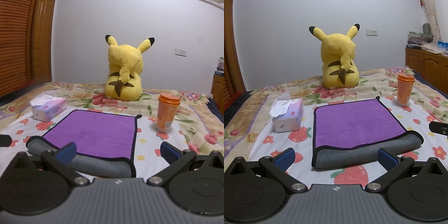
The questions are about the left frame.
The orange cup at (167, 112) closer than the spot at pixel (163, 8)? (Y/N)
Y.
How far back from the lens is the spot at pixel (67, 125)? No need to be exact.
About 45 centimetres.
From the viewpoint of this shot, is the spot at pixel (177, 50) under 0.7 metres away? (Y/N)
N.
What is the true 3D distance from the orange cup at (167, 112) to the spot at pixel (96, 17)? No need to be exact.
About 172 centimetres.
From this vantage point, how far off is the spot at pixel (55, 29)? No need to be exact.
About 159 centimetres.
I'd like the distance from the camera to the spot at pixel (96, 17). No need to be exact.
About 142 centimetres.
